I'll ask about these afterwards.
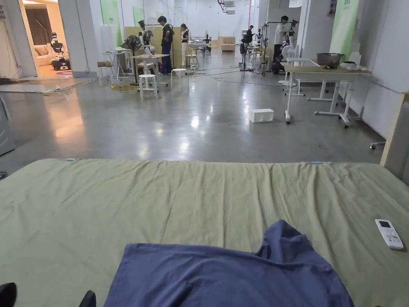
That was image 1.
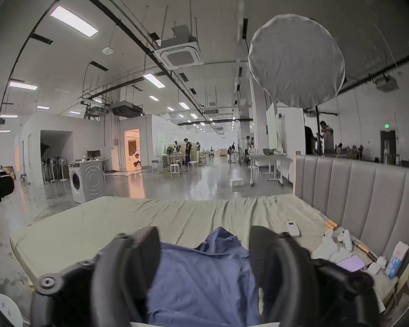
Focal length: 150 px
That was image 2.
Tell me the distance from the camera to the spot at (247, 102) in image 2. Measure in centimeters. 746 cm
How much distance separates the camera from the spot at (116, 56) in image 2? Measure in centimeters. 447 cm
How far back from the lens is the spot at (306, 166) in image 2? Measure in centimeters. 93 cm
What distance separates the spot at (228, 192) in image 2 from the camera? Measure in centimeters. 308 cm
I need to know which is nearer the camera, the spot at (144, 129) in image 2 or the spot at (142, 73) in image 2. the spot at (142, 73) in image 2
